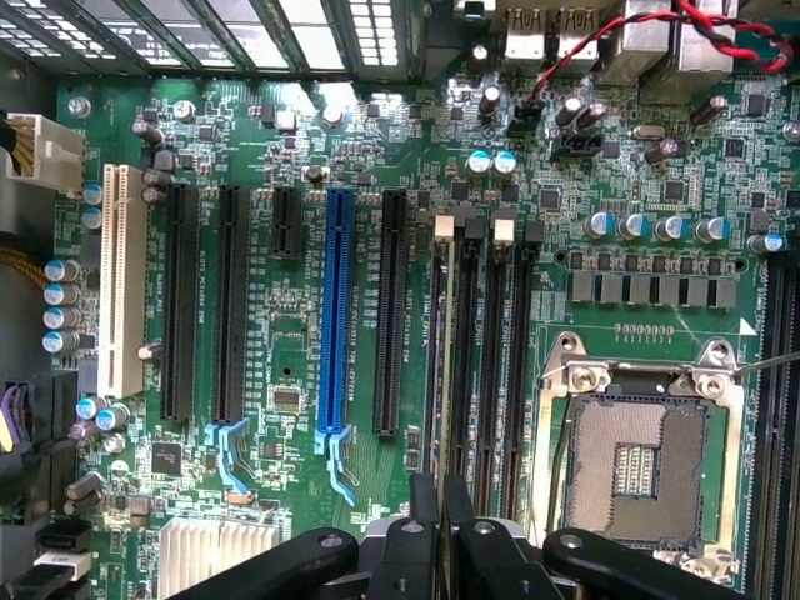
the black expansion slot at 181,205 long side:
8.9 cm
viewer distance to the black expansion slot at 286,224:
18.2 cm
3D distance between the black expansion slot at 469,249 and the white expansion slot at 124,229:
12.5 cm
